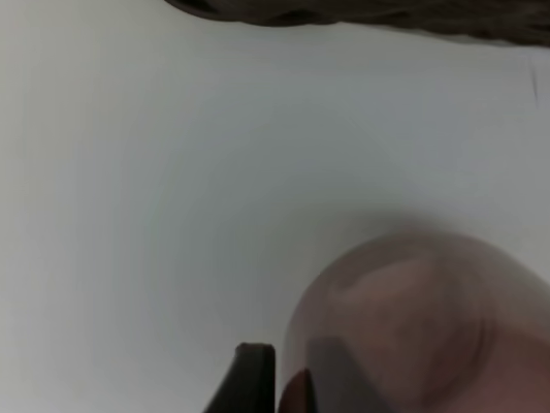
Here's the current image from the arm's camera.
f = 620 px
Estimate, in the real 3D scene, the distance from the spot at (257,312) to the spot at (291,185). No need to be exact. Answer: About 0.03 metres apart.
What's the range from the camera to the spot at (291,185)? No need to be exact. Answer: That's 0.16 metres.
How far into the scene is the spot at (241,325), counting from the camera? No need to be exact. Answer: It's about 0.16 metres away.
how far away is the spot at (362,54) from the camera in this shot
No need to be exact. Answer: Depth: 0.16 metres.
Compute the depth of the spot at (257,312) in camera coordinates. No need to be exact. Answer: I'd estimate 0.16 metres.
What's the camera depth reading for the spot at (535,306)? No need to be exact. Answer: Around 0.17 metres.
